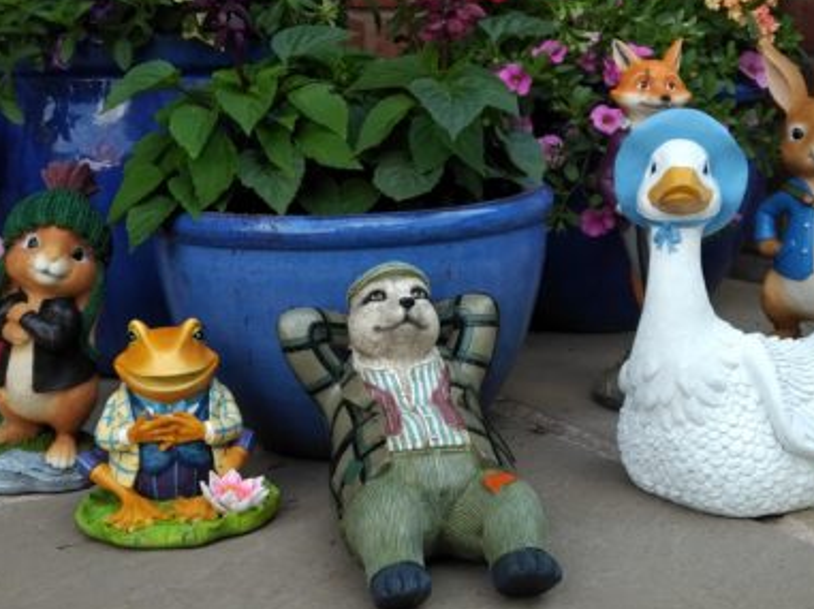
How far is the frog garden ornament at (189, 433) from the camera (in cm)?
73.3
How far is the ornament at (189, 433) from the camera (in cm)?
73.3
